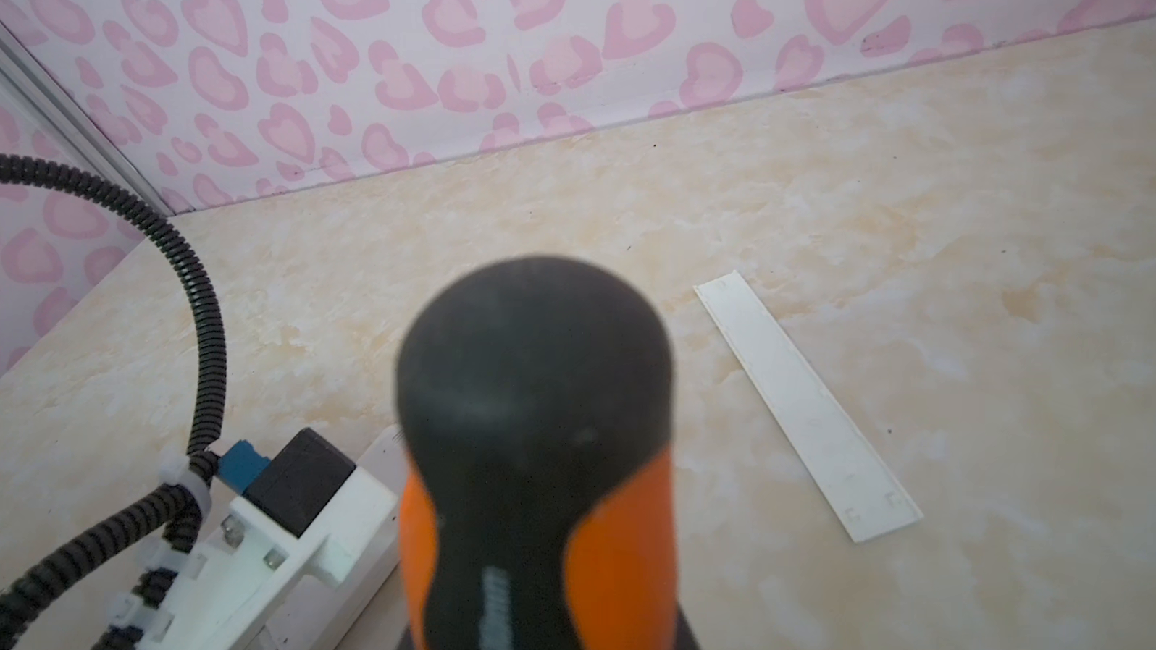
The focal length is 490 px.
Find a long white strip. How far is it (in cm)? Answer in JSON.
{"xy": [870, 502], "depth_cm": 20.3}
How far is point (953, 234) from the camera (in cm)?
28.2
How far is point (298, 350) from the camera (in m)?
0.391
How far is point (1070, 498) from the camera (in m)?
0.186
